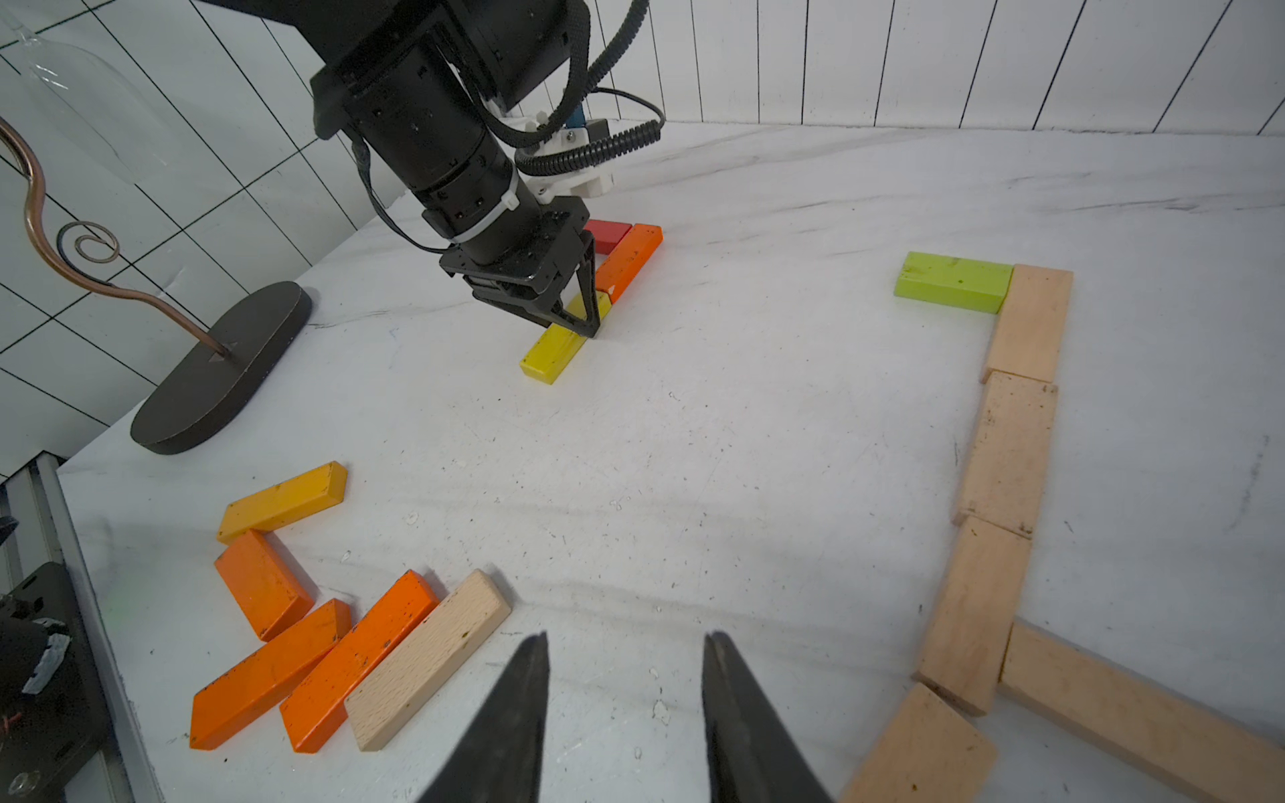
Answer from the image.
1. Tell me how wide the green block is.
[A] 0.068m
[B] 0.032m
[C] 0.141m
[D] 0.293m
B
